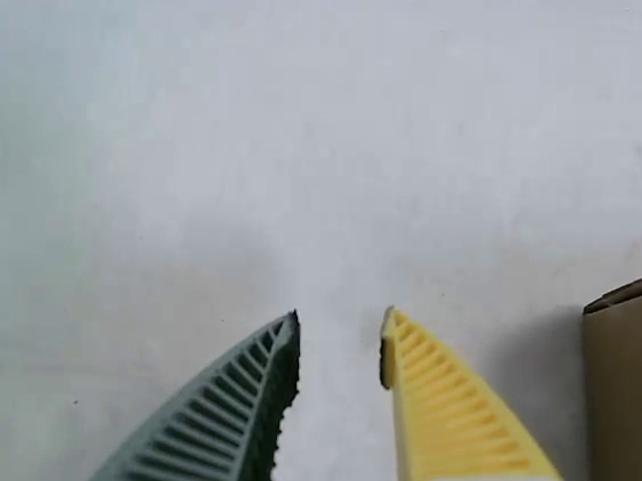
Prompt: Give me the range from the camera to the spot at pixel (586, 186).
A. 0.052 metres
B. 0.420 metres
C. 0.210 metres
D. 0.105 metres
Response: C.

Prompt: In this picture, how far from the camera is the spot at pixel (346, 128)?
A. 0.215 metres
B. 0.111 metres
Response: A.

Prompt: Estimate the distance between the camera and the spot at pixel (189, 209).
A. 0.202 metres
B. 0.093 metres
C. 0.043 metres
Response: A.

